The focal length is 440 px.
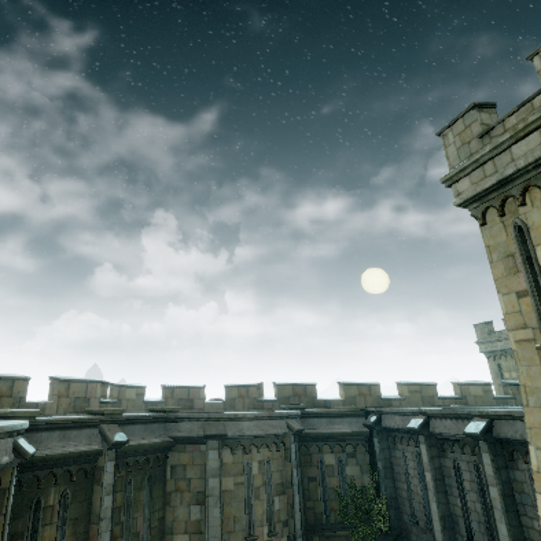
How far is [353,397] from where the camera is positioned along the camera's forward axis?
26.9 m

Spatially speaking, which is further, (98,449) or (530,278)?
(98,449)

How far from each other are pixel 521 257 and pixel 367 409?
584 inches

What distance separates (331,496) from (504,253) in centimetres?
1542

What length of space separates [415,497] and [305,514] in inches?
178

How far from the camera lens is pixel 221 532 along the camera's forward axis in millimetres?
16873

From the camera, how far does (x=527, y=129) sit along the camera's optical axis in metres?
9.13

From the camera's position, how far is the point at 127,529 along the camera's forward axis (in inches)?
604

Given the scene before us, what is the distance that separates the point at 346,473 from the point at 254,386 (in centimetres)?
640

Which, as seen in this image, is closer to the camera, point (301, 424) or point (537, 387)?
point (537, 387)

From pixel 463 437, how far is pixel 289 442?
6.61m

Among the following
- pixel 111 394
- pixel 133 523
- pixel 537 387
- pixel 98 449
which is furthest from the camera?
pixel 111 394

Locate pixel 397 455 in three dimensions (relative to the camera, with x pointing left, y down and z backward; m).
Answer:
(-5.26, 7.82, -21.36)

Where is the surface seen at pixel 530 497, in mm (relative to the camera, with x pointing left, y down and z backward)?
(-7453, 6512, -15184)

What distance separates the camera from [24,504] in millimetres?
12040

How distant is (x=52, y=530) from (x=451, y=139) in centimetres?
1506

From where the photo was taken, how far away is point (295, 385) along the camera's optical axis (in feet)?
85.1

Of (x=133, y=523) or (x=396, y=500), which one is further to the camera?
(x=396, y=500)

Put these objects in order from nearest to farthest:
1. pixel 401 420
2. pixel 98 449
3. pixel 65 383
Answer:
pixel 98 449, pixel 65 383, pixel 401 420

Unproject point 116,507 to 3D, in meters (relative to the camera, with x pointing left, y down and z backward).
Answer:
(5.19, 7.62, -14.94)

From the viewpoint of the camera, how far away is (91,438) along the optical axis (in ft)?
46.6

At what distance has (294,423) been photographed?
2031cm

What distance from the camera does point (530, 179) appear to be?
9.44 metres
